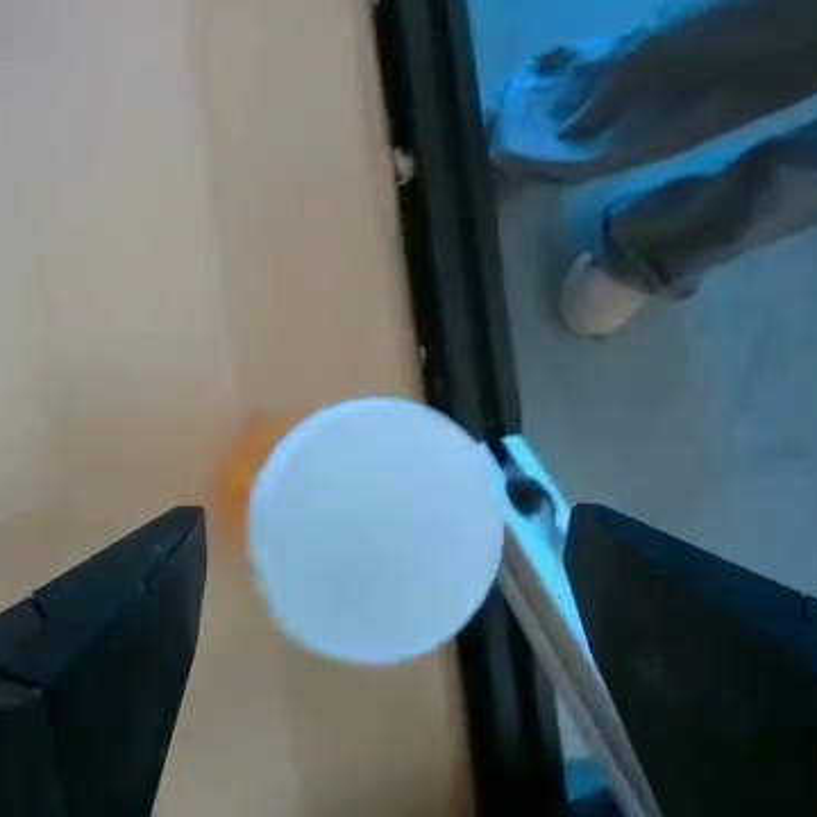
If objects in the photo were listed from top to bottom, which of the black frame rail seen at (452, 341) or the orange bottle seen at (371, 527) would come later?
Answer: The orange bottle
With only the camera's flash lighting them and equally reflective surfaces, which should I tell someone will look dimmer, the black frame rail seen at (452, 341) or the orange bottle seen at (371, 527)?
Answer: The black frame rail
